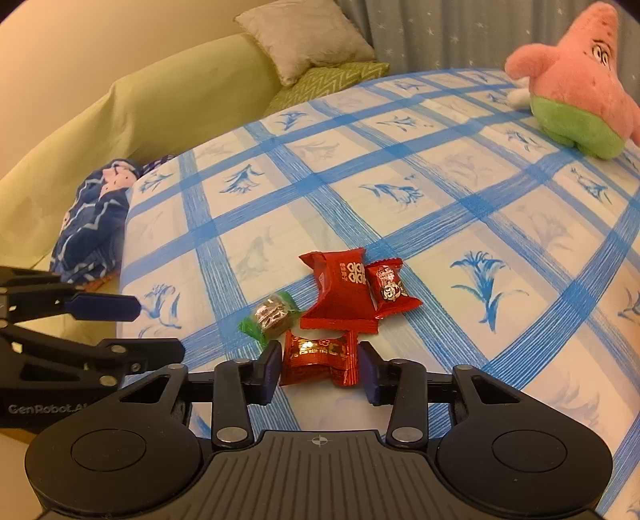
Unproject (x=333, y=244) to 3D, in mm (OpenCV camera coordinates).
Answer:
(11, -25, 230)

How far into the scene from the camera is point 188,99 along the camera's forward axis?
91.3cm

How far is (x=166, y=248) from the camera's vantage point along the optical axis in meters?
0.265

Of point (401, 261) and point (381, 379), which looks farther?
point (401, 261)

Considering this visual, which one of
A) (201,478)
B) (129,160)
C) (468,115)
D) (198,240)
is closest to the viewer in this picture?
(201,478)

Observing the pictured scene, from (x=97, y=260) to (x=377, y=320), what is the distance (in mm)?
833

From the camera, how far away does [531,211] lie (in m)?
0.218

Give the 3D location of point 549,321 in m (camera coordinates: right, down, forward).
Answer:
(0.155, 0.030, 0.157)

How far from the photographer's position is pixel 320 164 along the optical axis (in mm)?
304

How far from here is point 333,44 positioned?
0.871m

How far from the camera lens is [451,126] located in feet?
1.067

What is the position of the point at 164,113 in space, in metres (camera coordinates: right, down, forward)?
(-0.578, -0.613, 0.898)

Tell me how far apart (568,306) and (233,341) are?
238mm

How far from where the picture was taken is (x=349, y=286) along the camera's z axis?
176 millimetres

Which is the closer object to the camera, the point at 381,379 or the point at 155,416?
the point at 155,416

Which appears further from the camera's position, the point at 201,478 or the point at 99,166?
the point at 99,166

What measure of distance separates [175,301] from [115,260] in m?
0.666

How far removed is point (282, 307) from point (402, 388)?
0.379ft

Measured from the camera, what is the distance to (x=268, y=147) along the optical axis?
35.2 cm

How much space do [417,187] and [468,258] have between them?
90mm

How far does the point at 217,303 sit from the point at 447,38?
0.967 meters

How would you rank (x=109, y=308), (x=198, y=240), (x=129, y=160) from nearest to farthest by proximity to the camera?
1. (x=109, y=308)
2. (x=198, y=240)
3. (x=129, y=160)

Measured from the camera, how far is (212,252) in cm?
24.8
